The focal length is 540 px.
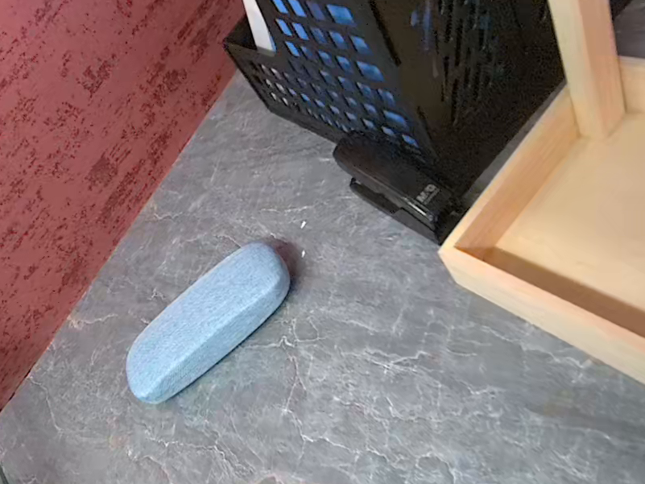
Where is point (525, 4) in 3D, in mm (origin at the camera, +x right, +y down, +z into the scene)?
(119, -134, 366)

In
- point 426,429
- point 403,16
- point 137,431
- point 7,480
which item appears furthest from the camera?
point 7,480

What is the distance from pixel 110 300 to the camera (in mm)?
547

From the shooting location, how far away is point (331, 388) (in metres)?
0.374

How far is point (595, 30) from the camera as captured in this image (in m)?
0.326

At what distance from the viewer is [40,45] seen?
1.800 ft

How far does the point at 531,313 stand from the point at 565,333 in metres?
0.019

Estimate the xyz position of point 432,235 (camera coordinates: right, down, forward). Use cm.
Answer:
(7.0, -0.3, 38.8)

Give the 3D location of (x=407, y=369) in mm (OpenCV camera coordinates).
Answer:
(51, 76, 358)

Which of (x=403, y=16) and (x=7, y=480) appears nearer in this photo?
(x=403, y=16)

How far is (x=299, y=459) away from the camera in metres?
0.356

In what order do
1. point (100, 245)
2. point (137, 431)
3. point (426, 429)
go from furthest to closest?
point (100, 245) → point (137, 431) → point (426, 429)

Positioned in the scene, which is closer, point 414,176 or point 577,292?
point 577,292

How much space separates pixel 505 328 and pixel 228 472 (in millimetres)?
205

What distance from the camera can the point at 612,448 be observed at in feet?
0.949

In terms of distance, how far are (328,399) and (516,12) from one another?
25.5 centimetres

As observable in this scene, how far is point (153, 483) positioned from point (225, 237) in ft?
0.707

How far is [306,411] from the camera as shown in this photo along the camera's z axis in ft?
1.226

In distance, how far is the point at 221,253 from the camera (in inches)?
19.78

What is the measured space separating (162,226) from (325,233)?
0.213m

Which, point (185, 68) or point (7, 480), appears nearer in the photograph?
point (7, 480)

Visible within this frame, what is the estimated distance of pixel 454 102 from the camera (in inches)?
14.47

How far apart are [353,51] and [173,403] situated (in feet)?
0.940
